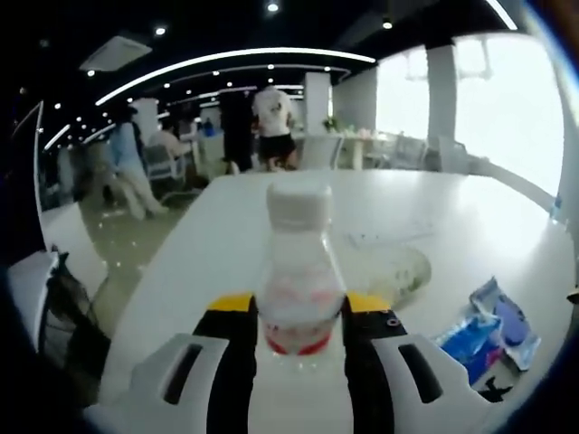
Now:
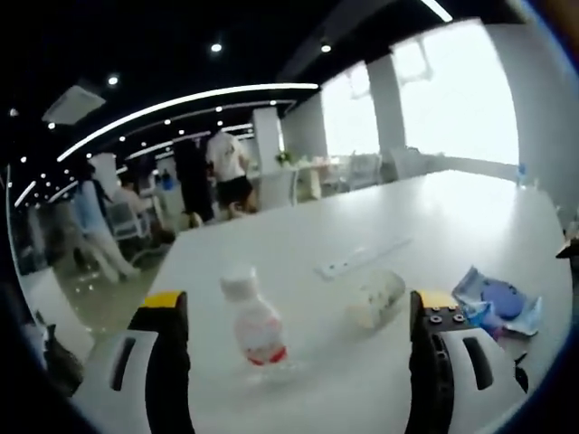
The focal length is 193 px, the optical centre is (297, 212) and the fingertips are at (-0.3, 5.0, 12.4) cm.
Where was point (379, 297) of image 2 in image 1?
[405, 276]
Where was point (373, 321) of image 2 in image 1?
[393, 299]
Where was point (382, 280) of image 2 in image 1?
[410, 261]
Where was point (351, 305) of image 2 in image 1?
[377, 276]
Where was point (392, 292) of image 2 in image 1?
[417, 275]
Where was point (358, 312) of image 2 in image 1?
[382, 285]
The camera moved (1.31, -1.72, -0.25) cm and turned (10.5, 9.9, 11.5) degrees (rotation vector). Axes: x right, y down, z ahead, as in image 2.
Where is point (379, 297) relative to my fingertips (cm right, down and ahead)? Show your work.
Match in image 1: (405, 276)
Lens distortion: too large to triangulate
Depth by eye: about 23.5 cm
Right of the camera: about 11.6 cm
Down from the camera: about 12.1 cm
From the fingertips = (right, down, depth) - fingertips = (11.6, 12.1, 23.5) - (-0.3, 5.0, 12.4) = (11.9, 7.1, 11.1) cm
Between the fingers? no
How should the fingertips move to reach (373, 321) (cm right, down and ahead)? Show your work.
Match in image 1: (393, 299)
Lens distortion: too large to triangulate
Depth by eye: about 22.3 cm
Right of the camera: about 10.6 cm
Down from the camera: about 15.3 cm
From the fingertips = (right, down, depth) - fingertips = (10.6, 15.3, 22.3) - (-0.3, 5.0, 12.4) = (10.9, 10.3, 9.9) cm
Between the fingers? no
